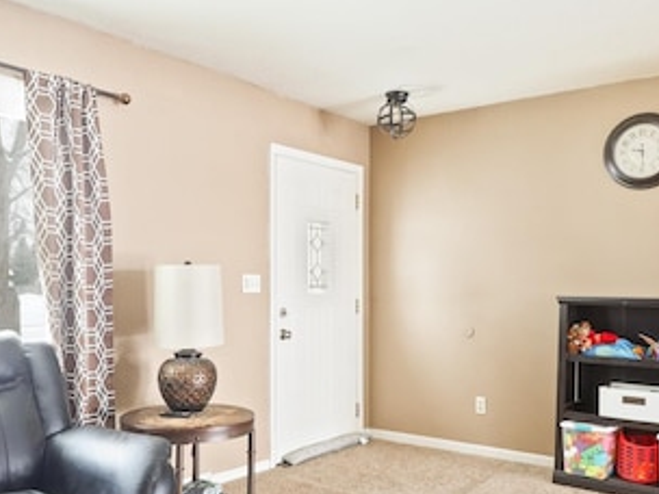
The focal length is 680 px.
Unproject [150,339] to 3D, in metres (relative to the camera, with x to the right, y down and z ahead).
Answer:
(-0.96, 0.50, 3.60)

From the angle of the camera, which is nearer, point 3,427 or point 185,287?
point 3,427

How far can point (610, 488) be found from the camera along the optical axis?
3802mm

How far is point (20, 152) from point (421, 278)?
2919 millimetres

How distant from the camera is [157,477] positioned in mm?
2405

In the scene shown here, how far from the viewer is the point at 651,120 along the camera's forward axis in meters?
4.17

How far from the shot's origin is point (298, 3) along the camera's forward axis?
312 centimetres

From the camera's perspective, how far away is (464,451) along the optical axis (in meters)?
4.76

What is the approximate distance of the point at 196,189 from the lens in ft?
12.9

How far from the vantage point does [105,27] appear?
3.42 m

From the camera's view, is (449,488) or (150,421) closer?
(150,421)

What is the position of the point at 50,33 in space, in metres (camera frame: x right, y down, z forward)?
(-1.33, -1.01, 3.28)

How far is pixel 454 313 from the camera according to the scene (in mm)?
4895

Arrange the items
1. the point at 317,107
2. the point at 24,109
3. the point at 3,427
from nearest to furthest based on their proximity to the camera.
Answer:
the point at 3,427 → the point at 24,109 → the point at 317,107

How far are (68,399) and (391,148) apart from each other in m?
3.16

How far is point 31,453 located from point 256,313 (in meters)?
1.86

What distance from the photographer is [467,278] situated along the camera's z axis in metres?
4.84

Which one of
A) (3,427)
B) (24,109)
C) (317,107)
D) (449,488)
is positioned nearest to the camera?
(3,427)

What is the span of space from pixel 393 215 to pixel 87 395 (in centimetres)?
285

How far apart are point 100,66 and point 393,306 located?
2767mm

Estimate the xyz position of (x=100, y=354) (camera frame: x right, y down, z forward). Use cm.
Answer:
(-107, 51, 314)

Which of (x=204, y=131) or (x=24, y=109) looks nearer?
(x=24, y=109)

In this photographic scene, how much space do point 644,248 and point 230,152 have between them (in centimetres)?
259
